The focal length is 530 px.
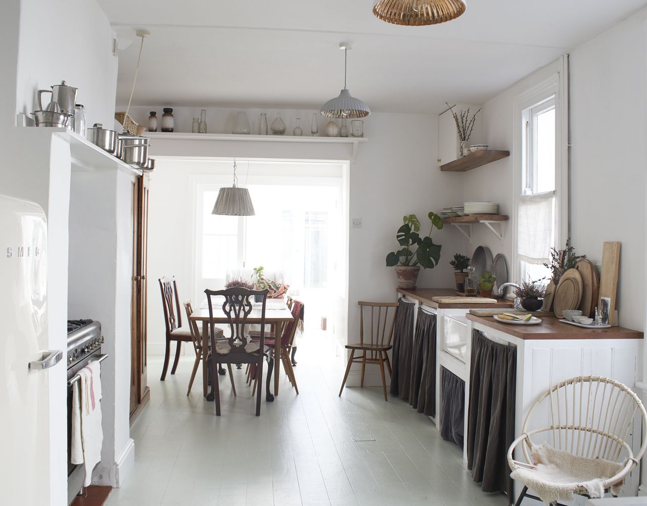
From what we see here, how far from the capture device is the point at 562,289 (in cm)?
332

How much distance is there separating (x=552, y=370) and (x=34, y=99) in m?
2.64

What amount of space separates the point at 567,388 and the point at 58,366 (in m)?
2.36

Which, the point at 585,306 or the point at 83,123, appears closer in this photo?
the point at 83,123

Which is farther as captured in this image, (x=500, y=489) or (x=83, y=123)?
(x=500, y=489)

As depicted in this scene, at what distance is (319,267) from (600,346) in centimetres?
515

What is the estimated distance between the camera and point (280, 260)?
7496mm

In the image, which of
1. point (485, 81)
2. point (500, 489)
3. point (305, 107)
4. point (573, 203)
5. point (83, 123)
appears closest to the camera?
point (83, 123)

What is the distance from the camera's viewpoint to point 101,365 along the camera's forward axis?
9.73 feet

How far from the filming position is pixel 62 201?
6.83 ft

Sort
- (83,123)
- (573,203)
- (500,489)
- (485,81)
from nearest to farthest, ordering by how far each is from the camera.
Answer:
(83,123) < (500,489) < (573,203) < (485,81)

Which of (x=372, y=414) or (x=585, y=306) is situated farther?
(x=372, y=414)

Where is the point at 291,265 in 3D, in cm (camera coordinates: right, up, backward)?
(-46, -17, -758)

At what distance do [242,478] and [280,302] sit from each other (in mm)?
2698

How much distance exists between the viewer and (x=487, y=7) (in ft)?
9.34

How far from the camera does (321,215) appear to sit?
7.57 metres

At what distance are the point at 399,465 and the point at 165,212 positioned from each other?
4467mm

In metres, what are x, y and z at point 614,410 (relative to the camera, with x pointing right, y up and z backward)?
(1.44, -0.78, -2.63)

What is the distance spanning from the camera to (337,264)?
23.1 ft

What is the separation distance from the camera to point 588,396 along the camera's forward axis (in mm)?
2582

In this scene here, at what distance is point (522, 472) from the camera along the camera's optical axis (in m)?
2.29

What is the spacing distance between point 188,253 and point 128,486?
12.8 ft

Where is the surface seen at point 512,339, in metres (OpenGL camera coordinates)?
(0.98, -0.45, -2.74)
